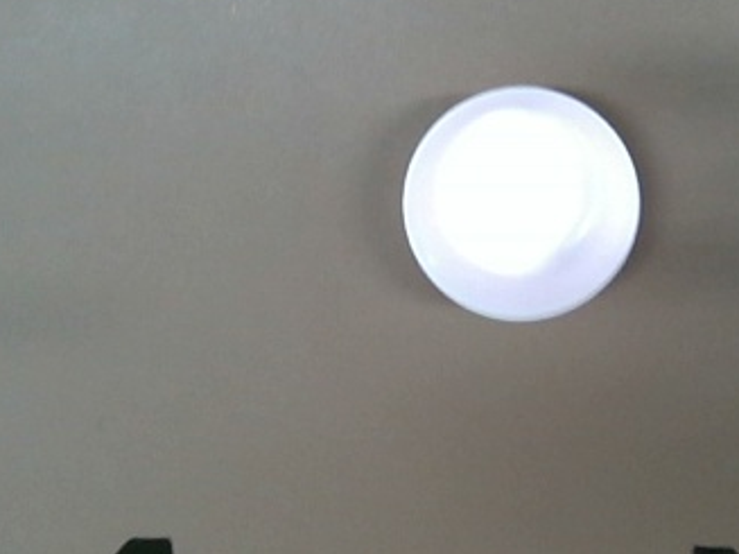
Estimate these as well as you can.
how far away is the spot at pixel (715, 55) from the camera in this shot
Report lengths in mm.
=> 446 mm
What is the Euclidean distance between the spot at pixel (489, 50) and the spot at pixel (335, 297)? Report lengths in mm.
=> 162 mm
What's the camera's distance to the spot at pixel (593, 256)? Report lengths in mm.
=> 467 mm
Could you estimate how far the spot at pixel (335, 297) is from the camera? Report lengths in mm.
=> 507 mm
